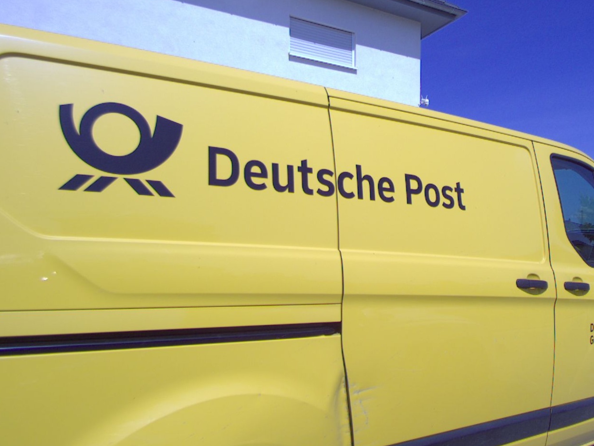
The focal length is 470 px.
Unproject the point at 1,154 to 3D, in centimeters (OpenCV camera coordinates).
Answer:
(-82, -18, 142)

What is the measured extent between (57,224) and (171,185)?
13.7 inches

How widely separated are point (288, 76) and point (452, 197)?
0.85 meters

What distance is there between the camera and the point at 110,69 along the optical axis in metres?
1.84

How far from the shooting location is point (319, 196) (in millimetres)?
1488

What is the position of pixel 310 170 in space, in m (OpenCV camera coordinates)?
(0.05, -0.18, 1.65)

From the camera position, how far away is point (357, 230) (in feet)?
4.94

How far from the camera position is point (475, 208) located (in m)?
2.03

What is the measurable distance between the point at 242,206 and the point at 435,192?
2.52 ft

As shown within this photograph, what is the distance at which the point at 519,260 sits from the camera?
2.11m

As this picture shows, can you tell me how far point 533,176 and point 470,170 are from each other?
0.47 m

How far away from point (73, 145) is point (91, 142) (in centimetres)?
6

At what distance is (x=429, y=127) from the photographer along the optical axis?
1981 mm

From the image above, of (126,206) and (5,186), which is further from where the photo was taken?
(126,206)

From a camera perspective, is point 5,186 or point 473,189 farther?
point 473,189

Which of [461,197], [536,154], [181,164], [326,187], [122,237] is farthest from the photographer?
[536,154]

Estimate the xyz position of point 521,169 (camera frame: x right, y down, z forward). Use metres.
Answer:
(1.12, -0.26, 2.23)

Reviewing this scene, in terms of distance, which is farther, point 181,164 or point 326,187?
point 181,164

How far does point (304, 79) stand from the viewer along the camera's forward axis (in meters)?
1.62

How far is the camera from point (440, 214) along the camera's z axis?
1920 millimetres

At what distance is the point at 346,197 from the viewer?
1552 millimetres

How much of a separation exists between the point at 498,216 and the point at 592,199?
0.87m

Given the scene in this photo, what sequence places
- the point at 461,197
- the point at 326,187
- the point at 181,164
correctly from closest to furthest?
the point at 326,187, the point at 181,164, the point at 461,197
